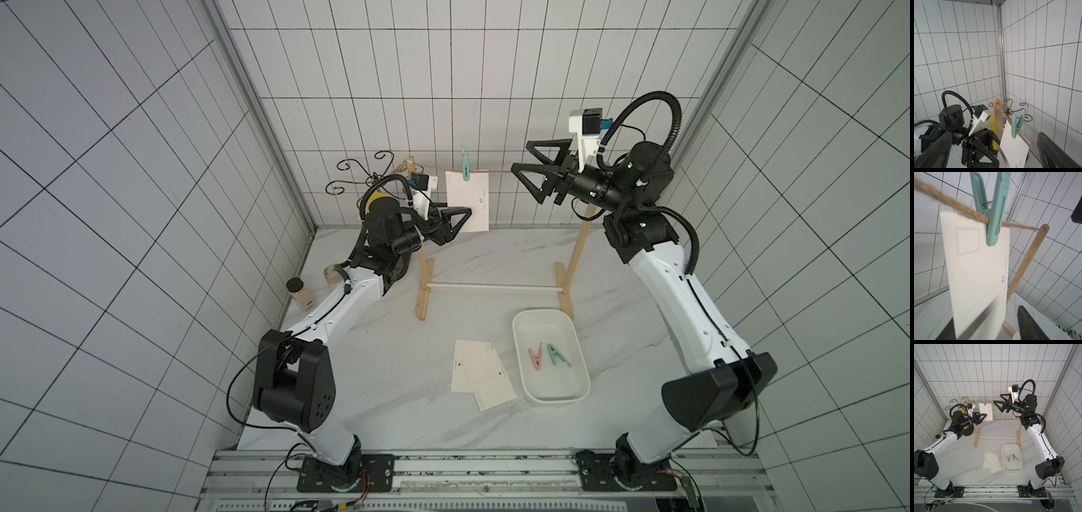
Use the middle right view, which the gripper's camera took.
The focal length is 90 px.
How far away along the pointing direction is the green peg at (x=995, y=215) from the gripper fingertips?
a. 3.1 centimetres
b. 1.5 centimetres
b.
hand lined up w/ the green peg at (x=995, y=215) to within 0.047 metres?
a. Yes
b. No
b.
